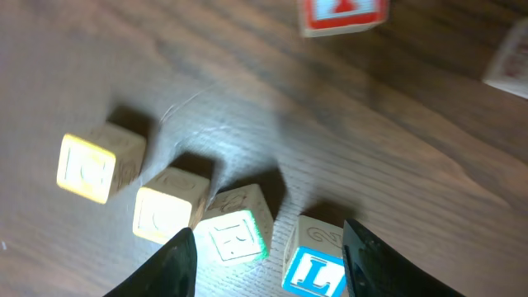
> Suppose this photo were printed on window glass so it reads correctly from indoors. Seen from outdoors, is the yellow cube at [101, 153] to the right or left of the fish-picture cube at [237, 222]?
Right
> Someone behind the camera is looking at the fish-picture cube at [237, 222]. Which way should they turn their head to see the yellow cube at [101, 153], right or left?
Left
